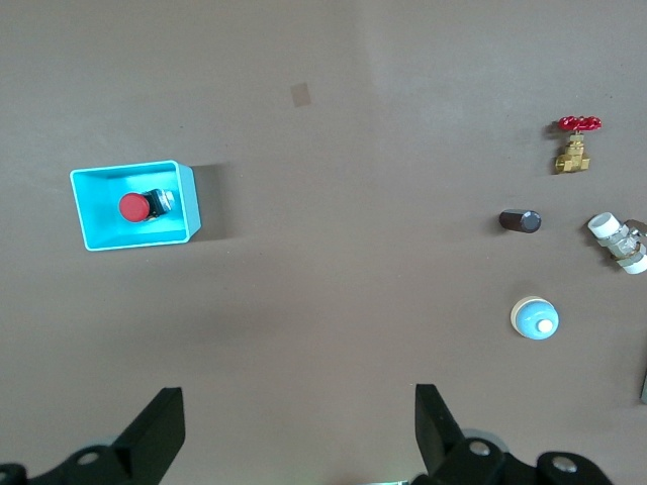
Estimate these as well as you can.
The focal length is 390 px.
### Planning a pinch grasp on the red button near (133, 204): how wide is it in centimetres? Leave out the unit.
3.8

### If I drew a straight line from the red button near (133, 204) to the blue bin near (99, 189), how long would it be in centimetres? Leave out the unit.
8.8

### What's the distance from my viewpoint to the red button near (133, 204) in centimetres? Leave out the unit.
50.5

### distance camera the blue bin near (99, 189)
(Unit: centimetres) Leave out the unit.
54.9

